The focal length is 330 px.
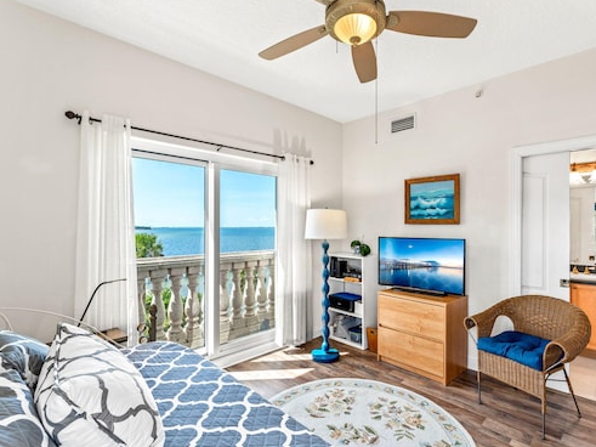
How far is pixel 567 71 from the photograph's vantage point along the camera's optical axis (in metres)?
2.47

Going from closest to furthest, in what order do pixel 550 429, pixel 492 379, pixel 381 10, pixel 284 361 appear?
1. pixel 381 10
2. pixel 550 429
3. pixel 492 379
4. pixel 284 361

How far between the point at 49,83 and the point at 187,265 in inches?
65.8

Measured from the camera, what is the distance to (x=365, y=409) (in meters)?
2.43

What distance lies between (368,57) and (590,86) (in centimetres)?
197

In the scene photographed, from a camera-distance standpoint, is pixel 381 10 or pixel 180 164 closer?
pixel 381 10

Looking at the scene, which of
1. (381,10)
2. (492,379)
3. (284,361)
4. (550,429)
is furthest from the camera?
(284,361)

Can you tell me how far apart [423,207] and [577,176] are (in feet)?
7.72

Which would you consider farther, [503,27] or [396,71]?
[396,71]

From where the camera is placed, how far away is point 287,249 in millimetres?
3585

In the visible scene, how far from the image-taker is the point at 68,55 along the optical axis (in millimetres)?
2395

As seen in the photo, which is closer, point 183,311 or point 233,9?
point 233,9

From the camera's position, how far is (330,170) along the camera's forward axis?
4161 millimetres

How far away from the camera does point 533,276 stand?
2733mm

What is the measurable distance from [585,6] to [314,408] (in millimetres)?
3255

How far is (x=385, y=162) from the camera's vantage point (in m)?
3.79

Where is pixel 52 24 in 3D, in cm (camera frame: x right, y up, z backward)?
(-160, 131, -234)

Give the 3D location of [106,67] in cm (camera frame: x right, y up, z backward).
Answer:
(-138, 114, -255)

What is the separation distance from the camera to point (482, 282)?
295 centimetres

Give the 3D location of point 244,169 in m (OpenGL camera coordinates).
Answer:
(-0.53, 0.55, -3.46)

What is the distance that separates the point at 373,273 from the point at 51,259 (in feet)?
9.20

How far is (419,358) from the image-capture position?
9.60 feet

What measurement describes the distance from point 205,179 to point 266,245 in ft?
3.20
